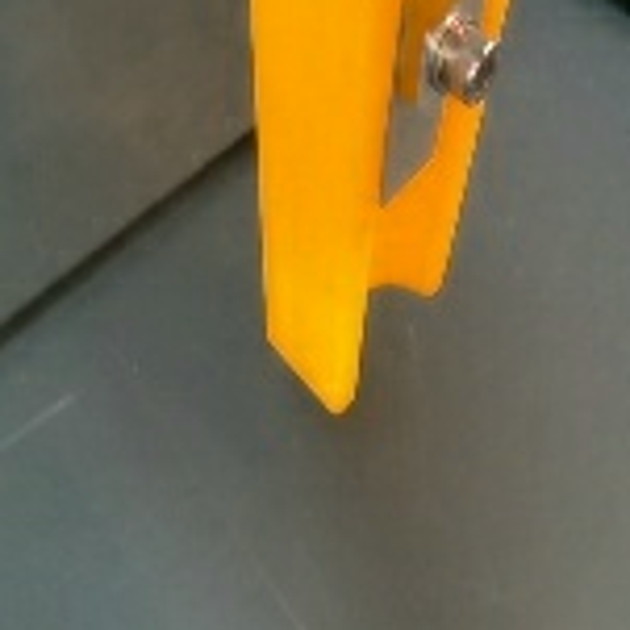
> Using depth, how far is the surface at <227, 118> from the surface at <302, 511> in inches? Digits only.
4.6
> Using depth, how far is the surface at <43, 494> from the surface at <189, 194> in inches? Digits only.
3.8
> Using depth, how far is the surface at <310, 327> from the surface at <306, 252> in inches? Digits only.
0.8
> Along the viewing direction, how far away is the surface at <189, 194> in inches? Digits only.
9.9
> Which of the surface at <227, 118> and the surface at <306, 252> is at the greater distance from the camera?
surface at <227, 118>
